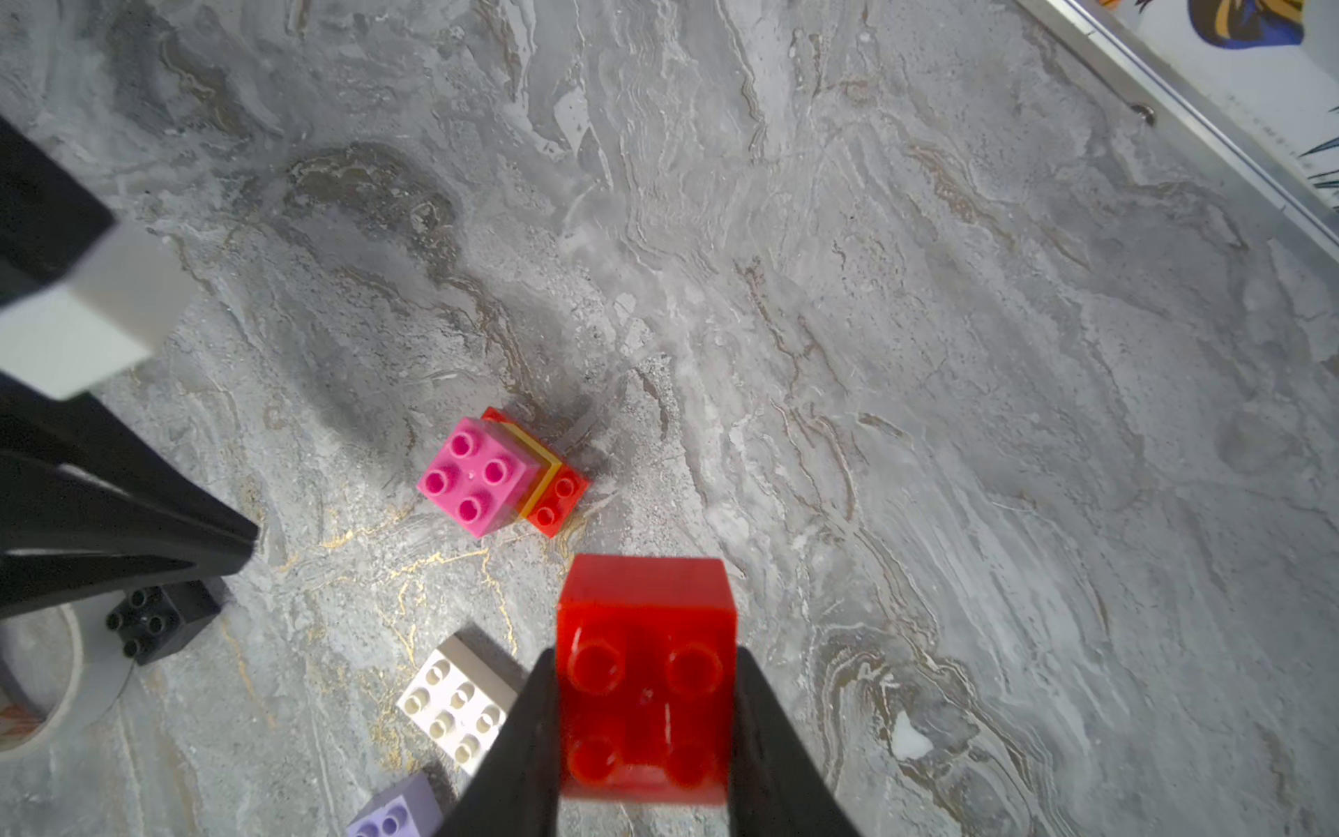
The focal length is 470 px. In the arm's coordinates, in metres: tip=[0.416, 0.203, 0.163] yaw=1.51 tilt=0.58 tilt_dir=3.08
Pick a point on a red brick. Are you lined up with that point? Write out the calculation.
Red brick: at (646, 681)
Spot straight below the gripper: (652, 676)
Error right in the picture ≈ -0.001 m
Error up in the picture ≈ 0.005 m
Picture right, in the arm's axes = (cos(yaw), sin(yaw)) = (cos(1.51), sin(1.51)) = (0.061, 0.998)
Picture up, in the arm's axes = (-sin(yaw), cos(yaw)) = (-0.998, 0.061)
Move = error right × picture right + error up × picture up = -0.001 × (0.061, 0.998) + 0.005 × (-0.998, 0.061) = (-0.005, -0.001) m
Goal = tip + move = (0.416, 0.203) + (-0.005, -0.001) = (0.411, 0.202) m
Length of the move = √((-0.005)² + (-0.001)²) = 0.005 m
Lined up (within 0.02 m)? 0.005 < 0.02, so yes
